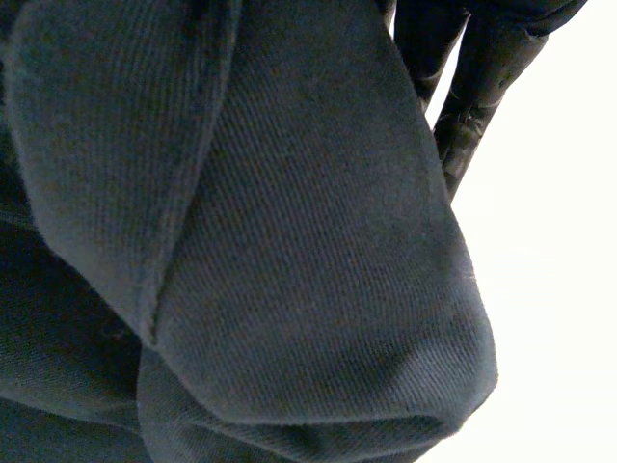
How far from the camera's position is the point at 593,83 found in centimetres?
54.6

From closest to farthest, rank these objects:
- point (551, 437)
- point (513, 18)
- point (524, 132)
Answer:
point (513, 18), point (551, 437), point (524, 132)

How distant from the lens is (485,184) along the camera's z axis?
0.52 meters

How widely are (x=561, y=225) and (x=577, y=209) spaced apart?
0.03 m

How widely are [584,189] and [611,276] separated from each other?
0.12 m

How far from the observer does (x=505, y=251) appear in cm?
49.3

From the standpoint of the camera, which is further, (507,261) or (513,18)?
(507,261)

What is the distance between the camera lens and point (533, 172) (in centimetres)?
52.0

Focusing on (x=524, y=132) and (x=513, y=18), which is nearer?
(x=513, y=18)

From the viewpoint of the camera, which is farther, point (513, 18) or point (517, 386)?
point (517, 386)

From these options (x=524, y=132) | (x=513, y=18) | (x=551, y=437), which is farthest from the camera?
(x=524, y=132)

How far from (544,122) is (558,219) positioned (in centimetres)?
14.7

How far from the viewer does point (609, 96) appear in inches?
21.18

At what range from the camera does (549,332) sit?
1.504ft

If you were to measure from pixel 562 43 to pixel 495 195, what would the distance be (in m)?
0.27

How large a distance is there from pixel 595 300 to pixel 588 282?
0.02 meters

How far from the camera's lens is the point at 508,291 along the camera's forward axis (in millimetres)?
478

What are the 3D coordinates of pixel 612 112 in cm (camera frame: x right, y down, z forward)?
(43.4, -16.4, 53.1)

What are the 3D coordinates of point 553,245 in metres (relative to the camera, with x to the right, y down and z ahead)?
(0.322, 0.022, 0.488)

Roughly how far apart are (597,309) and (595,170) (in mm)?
188

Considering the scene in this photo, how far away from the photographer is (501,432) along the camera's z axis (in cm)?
43.4

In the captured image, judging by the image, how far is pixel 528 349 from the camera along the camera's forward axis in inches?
17.95

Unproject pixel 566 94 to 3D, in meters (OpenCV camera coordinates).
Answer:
(0.380, -0.195, 0.547)
